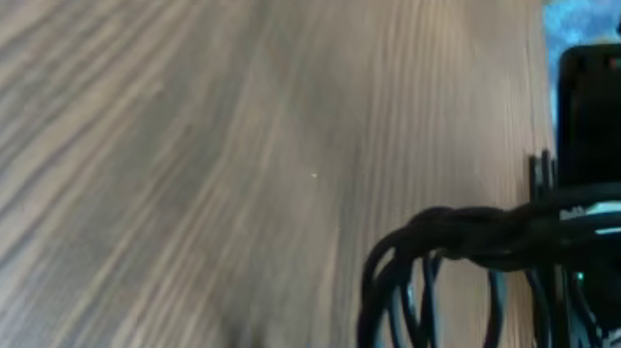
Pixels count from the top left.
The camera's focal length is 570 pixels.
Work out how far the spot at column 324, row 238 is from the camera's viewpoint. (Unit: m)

about 0.284 m

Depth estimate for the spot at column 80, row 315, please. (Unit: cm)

about 18.8 cm

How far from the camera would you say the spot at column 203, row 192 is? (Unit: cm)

about 24.3 cm

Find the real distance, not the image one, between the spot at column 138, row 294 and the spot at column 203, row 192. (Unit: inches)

about 2.1 in

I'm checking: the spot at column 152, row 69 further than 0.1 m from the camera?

yes

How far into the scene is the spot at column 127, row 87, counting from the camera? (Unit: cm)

about 23.8 cm

